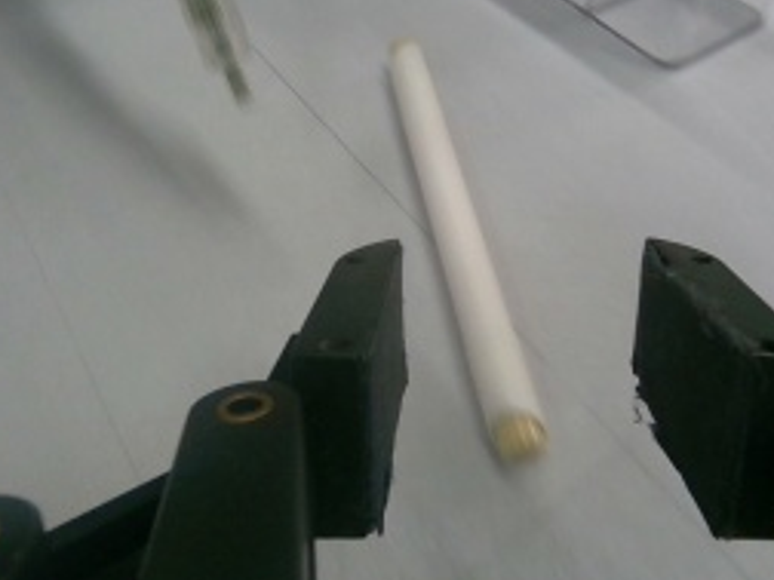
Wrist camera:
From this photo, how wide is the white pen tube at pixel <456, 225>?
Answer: 0.013m
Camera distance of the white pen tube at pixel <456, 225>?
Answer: 0.182m
